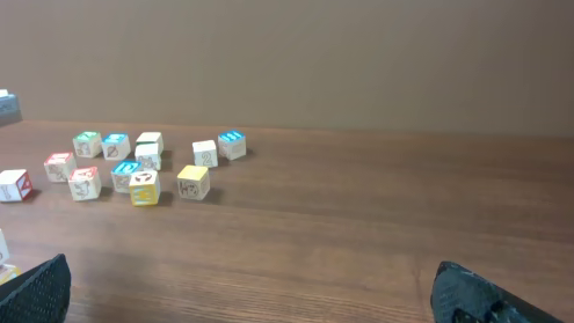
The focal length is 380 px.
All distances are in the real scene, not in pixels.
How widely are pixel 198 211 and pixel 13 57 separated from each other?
510mm

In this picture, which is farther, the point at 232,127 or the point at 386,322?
the point at 232,127

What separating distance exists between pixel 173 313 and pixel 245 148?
11.26 inches

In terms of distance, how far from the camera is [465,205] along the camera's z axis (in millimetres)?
441

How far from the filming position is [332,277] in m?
0.34

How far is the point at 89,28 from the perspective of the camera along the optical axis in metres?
0.59

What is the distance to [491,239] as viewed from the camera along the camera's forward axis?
1.287 feet

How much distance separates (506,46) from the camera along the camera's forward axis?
1.789ft

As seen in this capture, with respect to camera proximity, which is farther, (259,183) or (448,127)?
(448,127)

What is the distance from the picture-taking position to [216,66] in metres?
0.60

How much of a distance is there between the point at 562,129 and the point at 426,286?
41.7 centimetres

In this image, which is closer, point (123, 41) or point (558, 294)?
point (558, 294)

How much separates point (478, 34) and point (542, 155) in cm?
18.8

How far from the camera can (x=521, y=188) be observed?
47.2 cm

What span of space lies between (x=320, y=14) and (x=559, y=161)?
378 millimetres

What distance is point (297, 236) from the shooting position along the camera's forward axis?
0.39m

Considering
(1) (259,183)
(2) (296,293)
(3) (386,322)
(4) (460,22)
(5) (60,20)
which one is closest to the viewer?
(3) (386,322)

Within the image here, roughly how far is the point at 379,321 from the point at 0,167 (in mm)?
557

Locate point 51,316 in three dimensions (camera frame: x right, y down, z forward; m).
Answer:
(-0.055, 0.036, 0.084)

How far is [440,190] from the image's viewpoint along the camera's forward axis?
0.47 m

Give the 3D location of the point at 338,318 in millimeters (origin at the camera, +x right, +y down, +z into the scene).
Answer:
(39, 124, 308)

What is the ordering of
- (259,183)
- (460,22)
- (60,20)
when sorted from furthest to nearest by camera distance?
(60,20) → (460,22) → (259,183)

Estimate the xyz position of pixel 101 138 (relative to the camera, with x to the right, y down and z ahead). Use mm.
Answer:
(-315, -39, 610)
